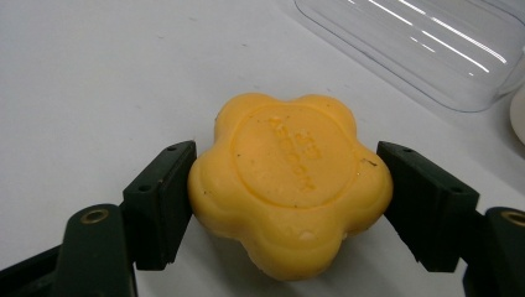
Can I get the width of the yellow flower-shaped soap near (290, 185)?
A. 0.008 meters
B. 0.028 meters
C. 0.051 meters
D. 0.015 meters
C. 0.051 meters

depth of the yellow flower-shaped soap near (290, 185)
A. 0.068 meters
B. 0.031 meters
A. 0.068 meters

